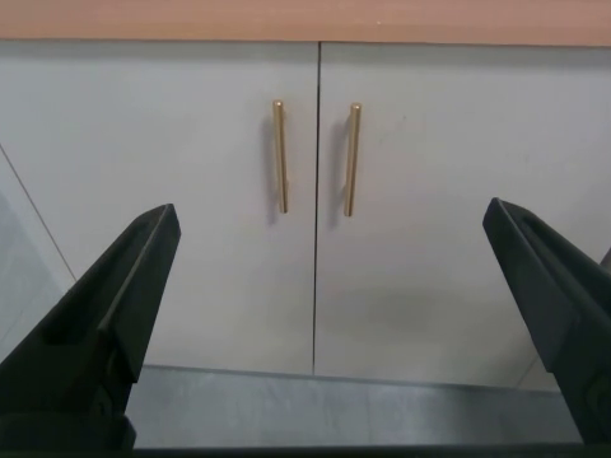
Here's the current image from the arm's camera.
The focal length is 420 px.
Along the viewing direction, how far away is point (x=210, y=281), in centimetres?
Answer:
62.7 centimeters
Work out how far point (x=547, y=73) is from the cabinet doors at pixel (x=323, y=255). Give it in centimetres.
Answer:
33.0 centimeters
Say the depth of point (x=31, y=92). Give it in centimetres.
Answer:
43.6 centimeters
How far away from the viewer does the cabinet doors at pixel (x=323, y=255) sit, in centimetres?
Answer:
57.7 centimeters
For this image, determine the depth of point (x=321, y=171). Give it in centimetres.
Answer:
48.2 centimeters
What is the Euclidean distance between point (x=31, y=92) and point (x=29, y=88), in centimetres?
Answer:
0.5 centimeters
